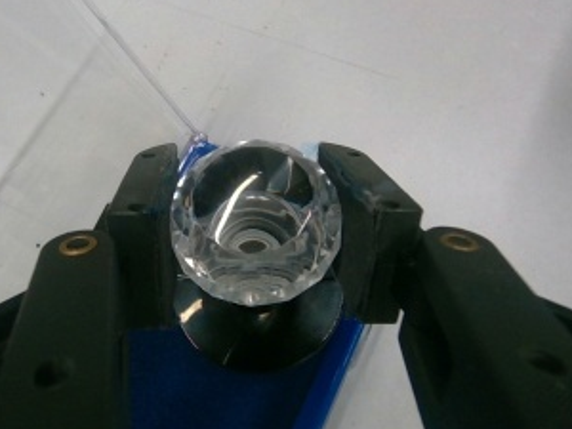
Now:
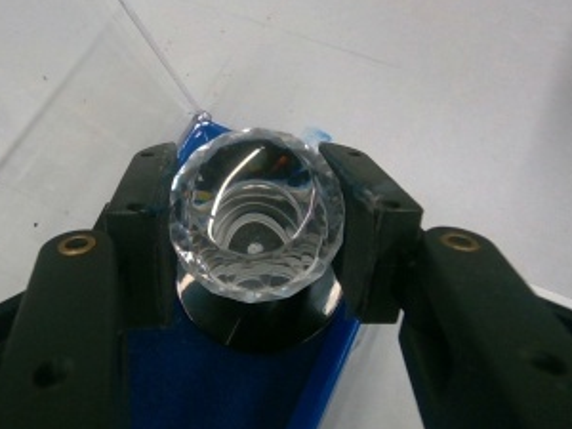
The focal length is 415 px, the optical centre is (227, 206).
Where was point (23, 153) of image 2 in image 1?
[23, 172]
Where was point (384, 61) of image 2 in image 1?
[381, 73]
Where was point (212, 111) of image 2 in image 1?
[208, 130]
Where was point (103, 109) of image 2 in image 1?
[101, 126]
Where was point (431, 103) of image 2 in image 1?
[429, 117]
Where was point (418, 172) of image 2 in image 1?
[415, 188]
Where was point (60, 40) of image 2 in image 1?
[55, 55]
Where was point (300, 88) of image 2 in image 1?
[297, 102]
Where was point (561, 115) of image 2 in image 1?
[560, 128]
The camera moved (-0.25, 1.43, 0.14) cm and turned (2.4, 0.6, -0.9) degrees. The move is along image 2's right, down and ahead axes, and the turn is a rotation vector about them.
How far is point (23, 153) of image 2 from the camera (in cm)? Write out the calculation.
Same point in image 1: (23, 172)
Lens distortion: small
Corrected for the turn = (23, 172) rotated by (-2.4, -0.6, 0.9) degrees = (19, 186)
Shift in y = 186 - 153 = 33 px
Pixels from centre = 186 - 206 = -20 px
Depth = (focal length * move down - pixels from centre * move ahead) / shift = (415 * 1.43 - (-20) * 0.14) / 33 = (593.45 - (-2.8)) / 33 = 596.25 / 33 = 18.1 cm
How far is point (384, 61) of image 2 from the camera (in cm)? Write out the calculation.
Same point in image 1: (381, 73)
Lens distortion: small
Corrected for the turn = (381, 73) rotated by (-2.4, -0.6, 0.9) degrees = (376, 95)
Shift in y = 95 - 61 = 34 px
Pixels from centre = 95 - 206 = -111 px
Depth = (focal length * move down - pixels from centre * move ahead) / shift = (415 * 1.43 - (-111) * 0.14) / 34 = (593.45 - (-15.54)) / 34 = 608.99 / 34 = 17.9 cm
